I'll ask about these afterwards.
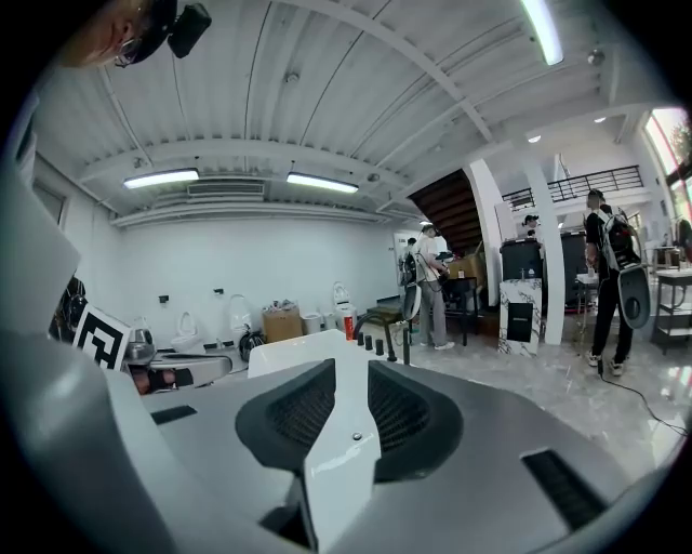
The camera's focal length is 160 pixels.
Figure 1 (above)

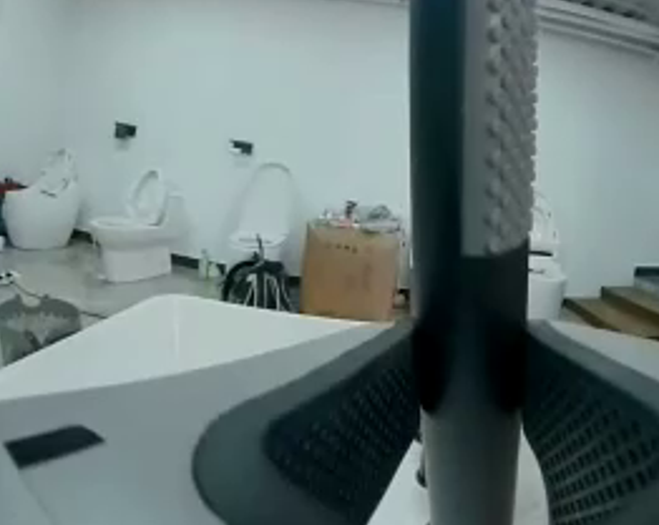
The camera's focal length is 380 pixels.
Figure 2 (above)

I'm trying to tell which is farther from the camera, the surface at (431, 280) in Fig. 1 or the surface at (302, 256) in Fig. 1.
the surface at (302, 256) in Fig. 1
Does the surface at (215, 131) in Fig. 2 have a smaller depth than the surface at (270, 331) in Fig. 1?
no
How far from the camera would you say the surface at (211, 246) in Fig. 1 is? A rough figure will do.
3.3 m
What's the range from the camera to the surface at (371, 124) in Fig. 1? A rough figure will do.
2.1 m
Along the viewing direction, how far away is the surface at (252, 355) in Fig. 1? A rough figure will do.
1.3 m
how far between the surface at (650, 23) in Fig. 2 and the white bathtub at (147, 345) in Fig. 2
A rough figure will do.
5.1 m
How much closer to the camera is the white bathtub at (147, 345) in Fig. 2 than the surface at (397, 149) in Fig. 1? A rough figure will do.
1.1 m
